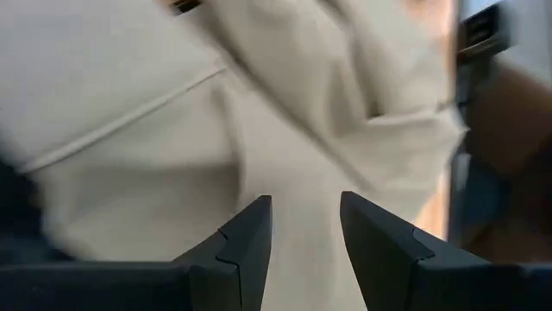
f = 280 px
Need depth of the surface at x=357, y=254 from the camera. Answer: 89 millimeters.
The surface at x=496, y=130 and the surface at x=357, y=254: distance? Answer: 743 millimeters.
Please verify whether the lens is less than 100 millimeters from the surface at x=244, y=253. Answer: Yes.
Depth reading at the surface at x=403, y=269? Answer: 63 millimeters.
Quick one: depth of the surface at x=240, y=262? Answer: 63 millimeters.
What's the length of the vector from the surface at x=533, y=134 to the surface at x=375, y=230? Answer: 753 millimeters.
